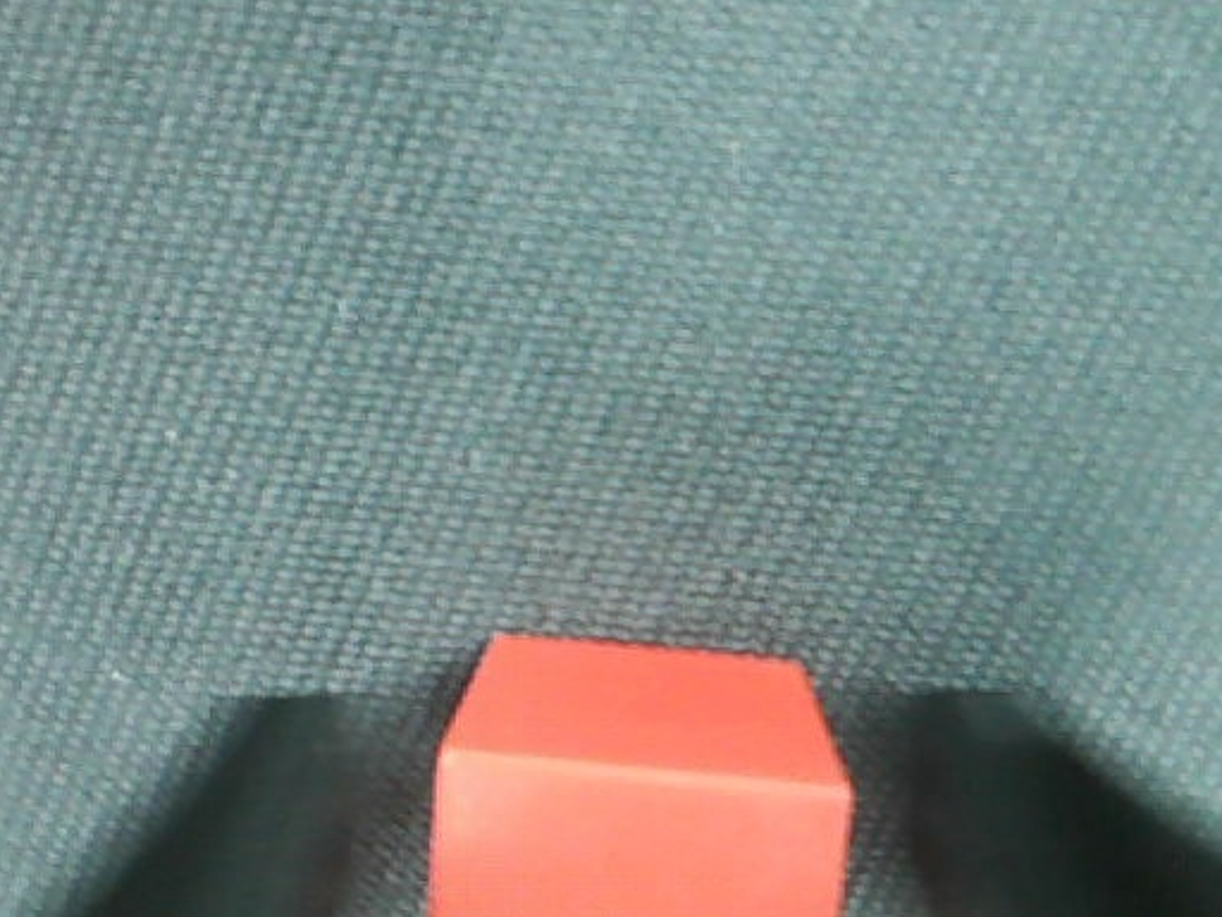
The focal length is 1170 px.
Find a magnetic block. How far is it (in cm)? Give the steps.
Pixel: (643, 805)
Opposite edges: (432, 846), (844, 869)
Apparent size = sqrt((844 - 432)^2 + (869 - 846)^2) = 413 px
Physical size ≈ 3.2 cm
Depth = focal length * physical size / apparent size = 1170 * 3.2 / 413 = 9.1 cm
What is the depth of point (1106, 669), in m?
0.129
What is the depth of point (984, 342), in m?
0.124
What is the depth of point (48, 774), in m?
0.129
